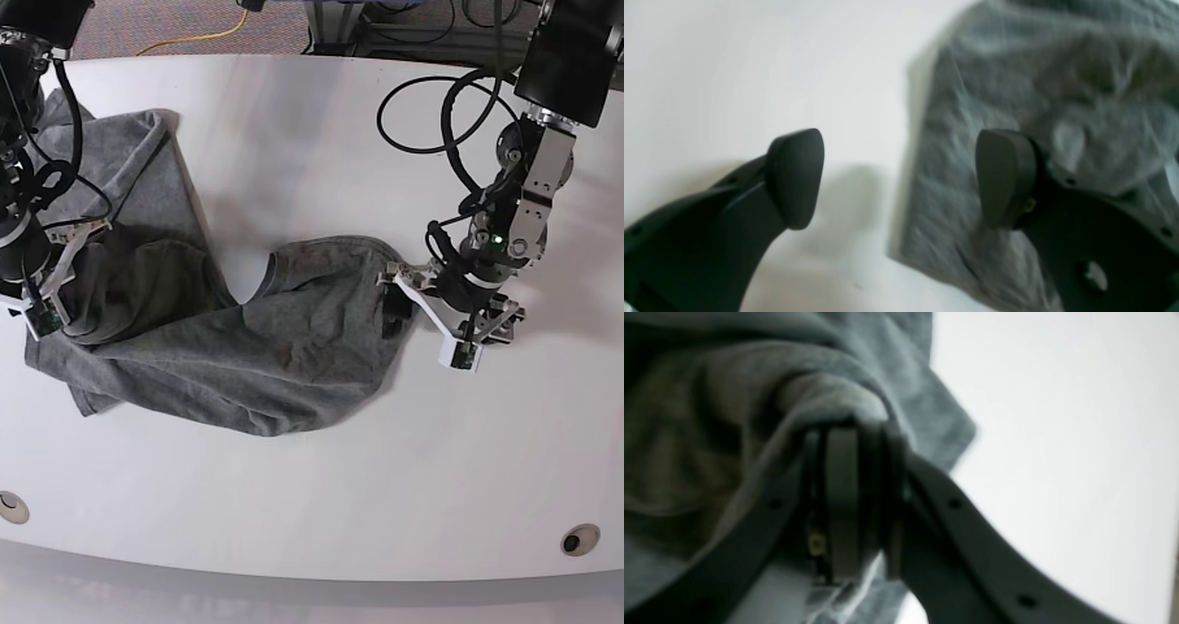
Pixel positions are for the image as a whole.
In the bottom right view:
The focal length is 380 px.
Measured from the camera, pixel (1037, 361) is 38.9 cm away.
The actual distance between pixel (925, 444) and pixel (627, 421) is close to 18.6 cm.
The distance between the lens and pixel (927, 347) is 31.8 cm.
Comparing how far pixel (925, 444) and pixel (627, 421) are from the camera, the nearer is pixel (627, 421).
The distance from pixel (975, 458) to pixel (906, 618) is 14.3 cm.
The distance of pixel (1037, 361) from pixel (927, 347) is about 13.3 cm.
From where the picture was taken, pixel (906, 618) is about 27.2 cm away.
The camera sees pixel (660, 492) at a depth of 17.3 cm.
